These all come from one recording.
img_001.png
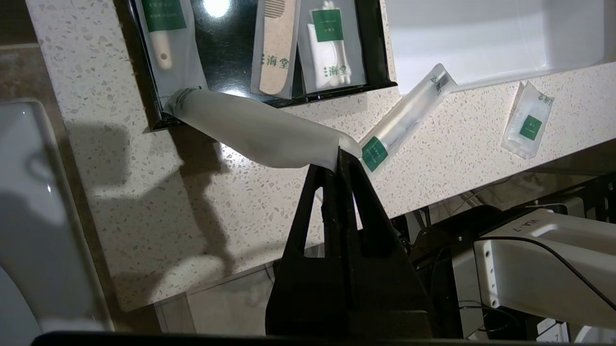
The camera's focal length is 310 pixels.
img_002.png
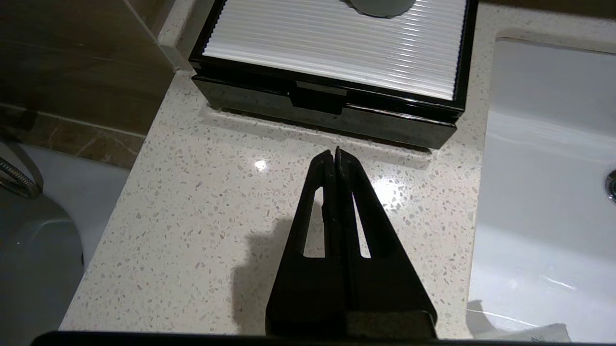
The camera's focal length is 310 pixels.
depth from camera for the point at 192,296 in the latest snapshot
260 millimeters.
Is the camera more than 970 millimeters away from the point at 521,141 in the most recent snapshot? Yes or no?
No.
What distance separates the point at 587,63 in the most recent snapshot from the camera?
326 millimeters.
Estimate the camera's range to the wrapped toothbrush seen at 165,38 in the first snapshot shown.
243 millimeters.
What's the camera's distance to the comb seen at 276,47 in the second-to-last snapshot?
283 millimeters.
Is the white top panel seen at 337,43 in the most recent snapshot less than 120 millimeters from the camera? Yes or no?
No.
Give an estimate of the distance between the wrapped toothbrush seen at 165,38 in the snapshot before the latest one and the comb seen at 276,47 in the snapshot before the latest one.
92 millimeters.
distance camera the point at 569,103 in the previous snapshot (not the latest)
482 millimeters.
